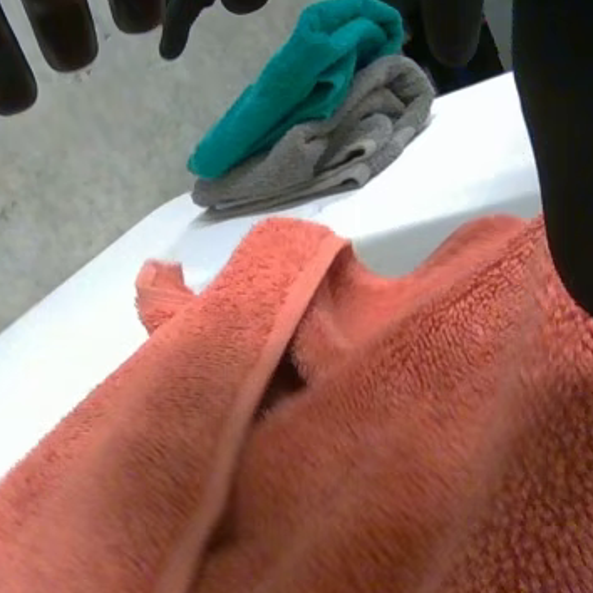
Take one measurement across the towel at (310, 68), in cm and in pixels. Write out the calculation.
Actual size ≈ 22.6 cm
Endpoints: (196, 174), (380, 3)
Size in the image = √((380 - 196)² + (174 - 3)²) = 251 px
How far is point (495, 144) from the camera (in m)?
0.483
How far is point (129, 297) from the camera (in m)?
0.586
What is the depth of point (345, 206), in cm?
51.4
